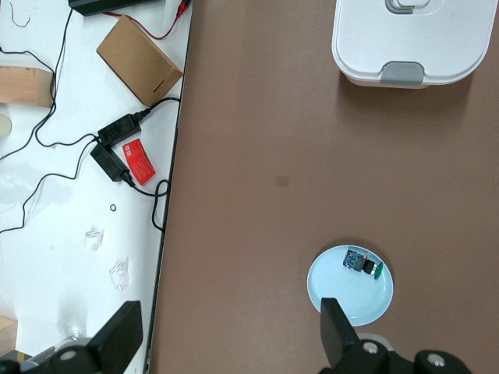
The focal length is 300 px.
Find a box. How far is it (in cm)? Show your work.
Position in the image: (127, 50)
Edge pixels: (110, 32), (167, 93)
Size in the image = sqrt((167 - 110)^2 + (93 - 32)^2) = 83 px
Real size ≈ 19.0 cm
Depth = focal length * real size / size in the image = 300 * 19.0 / 83 = 68.7 cm
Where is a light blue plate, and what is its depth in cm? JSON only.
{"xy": [362, 295], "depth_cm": 67.5}
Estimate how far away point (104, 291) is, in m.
0.84
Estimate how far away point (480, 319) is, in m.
0.62
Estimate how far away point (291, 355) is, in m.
0.73
